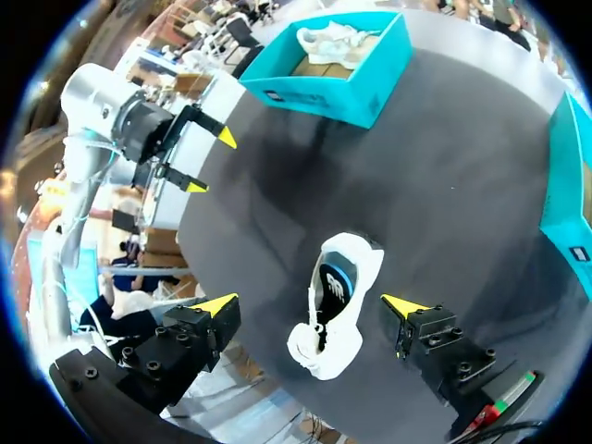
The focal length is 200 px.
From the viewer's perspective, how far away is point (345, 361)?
282 millimetres

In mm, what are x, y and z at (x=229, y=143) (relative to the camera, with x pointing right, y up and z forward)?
(-122, 128, 262)

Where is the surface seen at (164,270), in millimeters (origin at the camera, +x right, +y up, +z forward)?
(-1142, -340, 1194)

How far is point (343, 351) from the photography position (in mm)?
272

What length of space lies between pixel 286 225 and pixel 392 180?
0.794ft

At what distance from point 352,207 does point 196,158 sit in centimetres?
111.0

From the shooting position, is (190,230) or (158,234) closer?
(190,230)

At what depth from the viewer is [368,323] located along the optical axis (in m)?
0.316

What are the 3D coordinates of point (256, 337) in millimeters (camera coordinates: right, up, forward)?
(-138, -288, 440)

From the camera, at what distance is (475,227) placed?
0.240 metres

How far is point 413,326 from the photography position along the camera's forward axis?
6.6 cm

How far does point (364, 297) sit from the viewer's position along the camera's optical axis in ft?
1.073

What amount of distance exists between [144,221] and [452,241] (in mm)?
1690

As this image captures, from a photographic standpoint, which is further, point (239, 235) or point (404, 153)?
point (239, 235)

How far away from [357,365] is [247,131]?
0.704 m

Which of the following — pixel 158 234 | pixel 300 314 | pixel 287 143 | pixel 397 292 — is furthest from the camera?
pixel 158 234

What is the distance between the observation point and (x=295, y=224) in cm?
41.9

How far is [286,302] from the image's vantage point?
0.408 metres

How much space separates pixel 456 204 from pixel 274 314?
441mm

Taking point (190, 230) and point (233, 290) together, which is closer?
point (233, 290)

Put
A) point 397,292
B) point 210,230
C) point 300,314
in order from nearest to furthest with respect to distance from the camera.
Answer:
point 397,292, point 300,314, point 210,230

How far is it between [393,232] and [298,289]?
8.79 inches

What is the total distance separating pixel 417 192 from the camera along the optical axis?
30.0 cm
